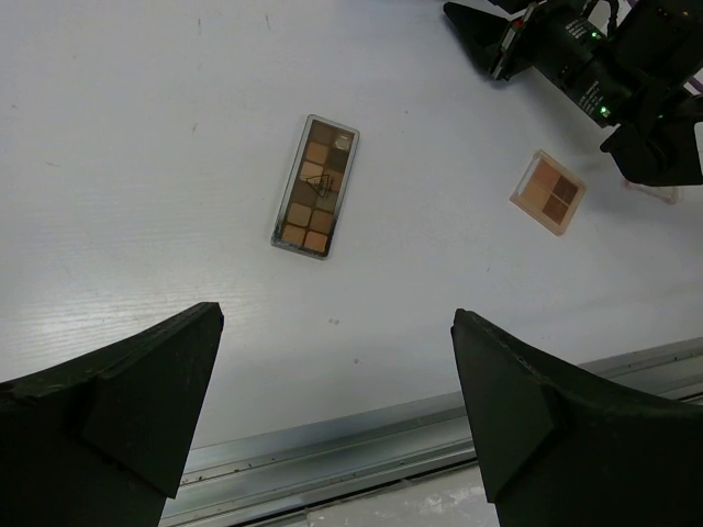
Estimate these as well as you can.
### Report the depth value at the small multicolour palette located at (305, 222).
It's roughly 385 millimeters from the lens.

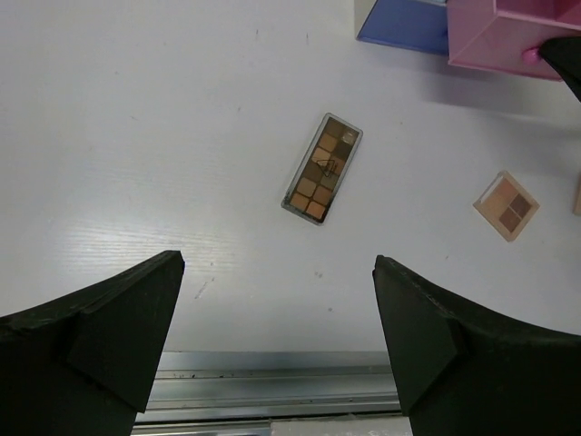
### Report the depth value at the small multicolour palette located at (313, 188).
It's roughly 409 millimeters from the lens.

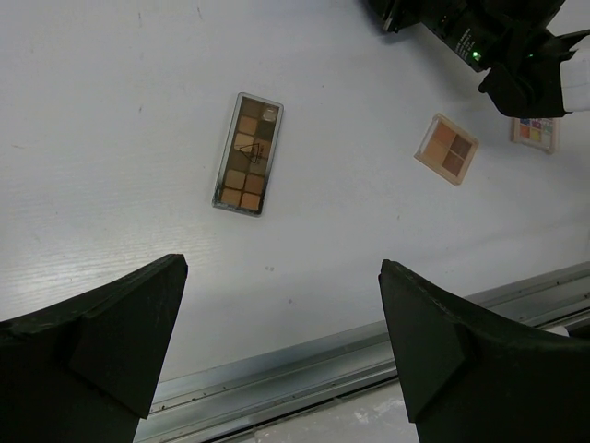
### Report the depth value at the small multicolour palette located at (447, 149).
It's roughly 453 millimeters from the lens.

